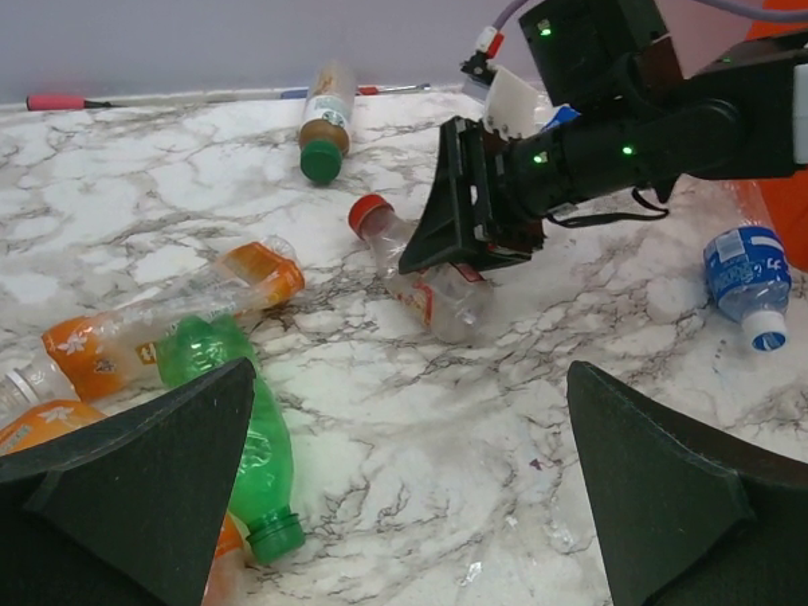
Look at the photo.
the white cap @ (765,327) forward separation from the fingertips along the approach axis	18.3 cm
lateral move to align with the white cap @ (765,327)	28.2 cm right
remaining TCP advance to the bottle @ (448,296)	19.3 cm
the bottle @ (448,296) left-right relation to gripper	Right
